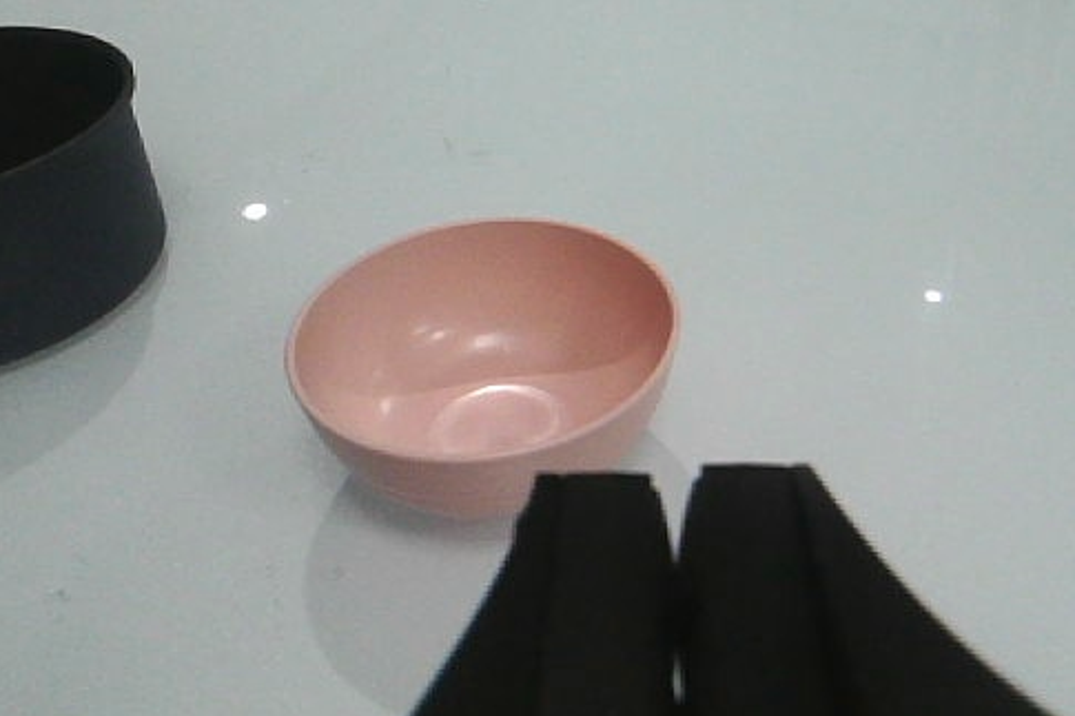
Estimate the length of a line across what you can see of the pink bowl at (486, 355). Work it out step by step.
Actual span ≈ 13.2 cm
Opposite edges: (324, 437), (664, 279)
Apparent span = √((664 - 324)² + (437 - 279)²) = 375 px
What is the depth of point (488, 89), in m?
0.669
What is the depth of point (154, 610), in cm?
35.8
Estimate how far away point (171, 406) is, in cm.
43.5
